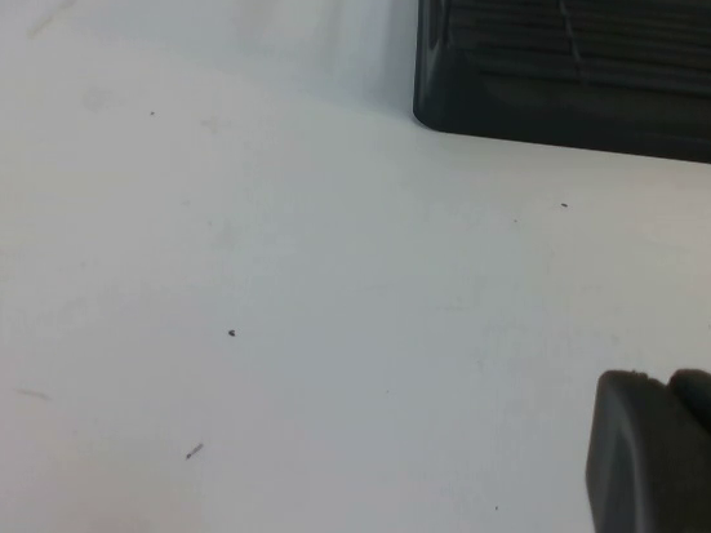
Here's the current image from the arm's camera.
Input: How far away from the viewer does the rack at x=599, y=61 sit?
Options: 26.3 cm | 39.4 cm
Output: 39.4 cm
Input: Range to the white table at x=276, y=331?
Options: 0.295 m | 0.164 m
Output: 0.295 m
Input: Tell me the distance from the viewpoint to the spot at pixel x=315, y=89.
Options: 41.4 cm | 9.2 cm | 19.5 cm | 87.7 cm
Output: 41.4 cm
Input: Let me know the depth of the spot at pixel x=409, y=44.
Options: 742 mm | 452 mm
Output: 452 mm
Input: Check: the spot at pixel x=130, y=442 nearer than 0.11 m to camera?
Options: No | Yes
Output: No
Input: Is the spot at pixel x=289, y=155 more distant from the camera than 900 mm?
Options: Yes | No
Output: No
